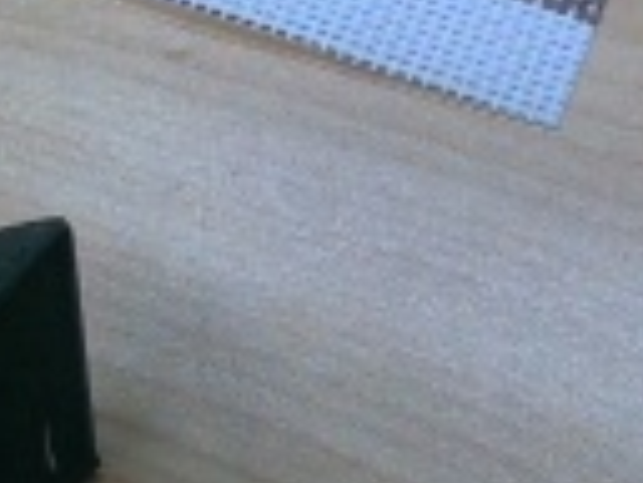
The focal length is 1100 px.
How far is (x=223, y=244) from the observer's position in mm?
114

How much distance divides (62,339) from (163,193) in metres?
0.034

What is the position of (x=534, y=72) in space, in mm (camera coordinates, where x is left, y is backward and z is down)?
(-24, -119, -19)

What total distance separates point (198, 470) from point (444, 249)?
32 mm

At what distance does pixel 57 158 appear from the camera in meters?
0.120

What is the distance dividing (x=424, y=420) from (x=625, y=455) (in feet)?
0.062

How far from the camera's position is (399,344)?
4.21 inches

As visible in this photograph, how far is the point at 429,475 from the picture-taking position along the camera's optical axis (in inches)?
3.98

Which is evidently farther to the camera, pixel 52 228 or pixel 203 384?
pixel 203 384

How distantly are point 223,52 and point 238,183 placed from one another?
0.056ft

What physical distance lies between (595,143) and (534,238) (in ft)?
0.044

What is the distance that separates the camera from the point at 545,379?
10.4 cm

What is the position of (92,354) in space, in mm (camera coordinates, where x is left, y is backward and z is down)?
(22, -109, 11)

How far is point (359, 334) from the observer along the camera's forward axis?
108 mm

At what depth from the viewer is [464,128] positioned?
0.385ft

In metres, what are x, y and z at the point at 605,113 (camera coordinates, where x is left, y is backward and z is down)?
(-0.031, -0.117, -0.014)

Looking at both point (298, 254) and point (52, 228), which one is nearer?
point (52, 228)

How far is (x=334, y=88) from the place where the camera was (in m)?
0.121

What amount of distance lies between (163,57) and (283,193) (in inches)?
0.89

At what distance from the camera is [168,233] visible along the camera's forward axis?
0.115 m
